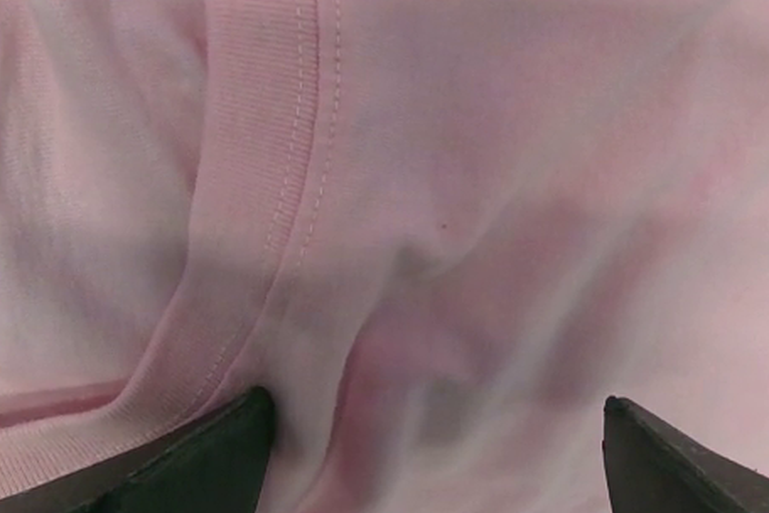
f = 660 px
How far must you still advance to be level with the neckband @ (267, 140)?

Roughly 0.03 m.

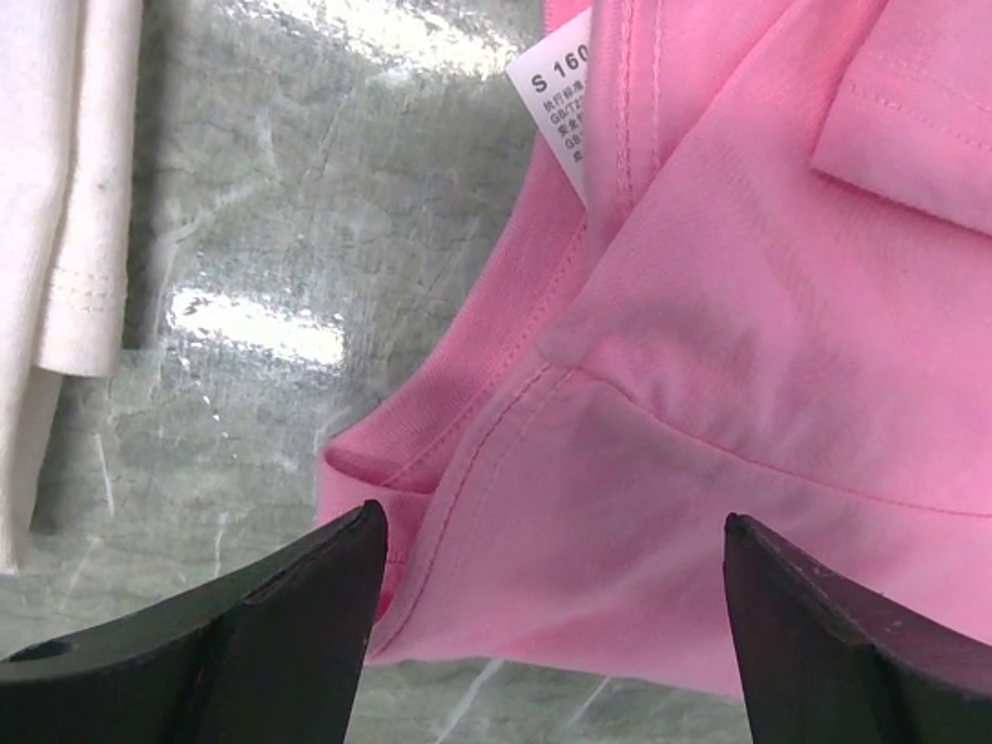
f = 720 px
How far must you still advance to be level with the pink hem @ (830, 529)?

Roughly 0.01 m.

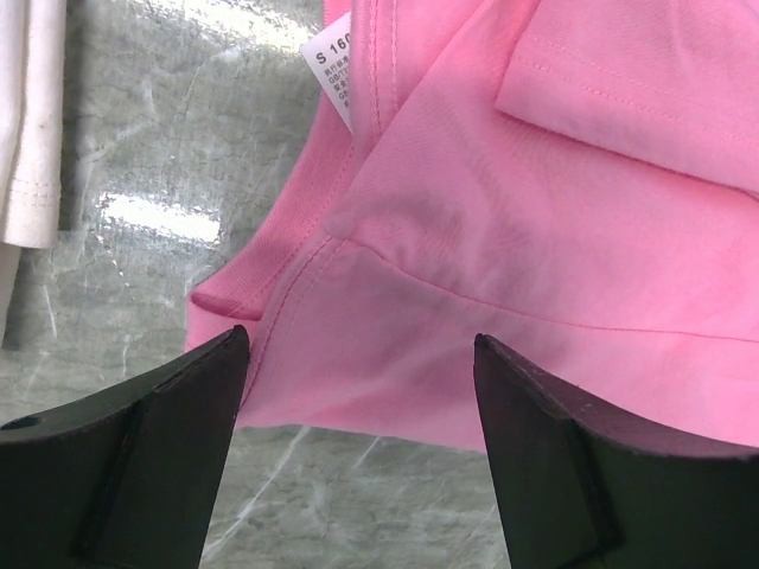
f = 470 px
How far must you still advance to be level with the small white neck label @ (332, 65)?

Roughly 0.06 m.

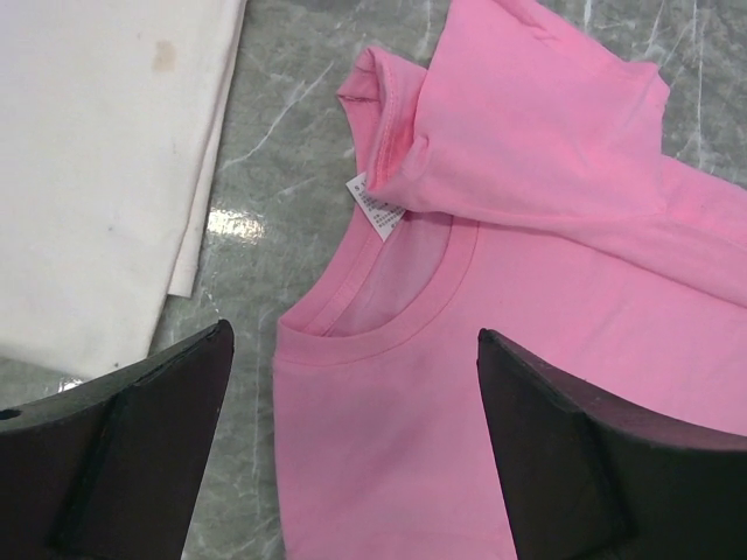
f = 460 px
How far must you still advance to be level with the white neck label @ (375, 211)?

Roughly 0.13 m.

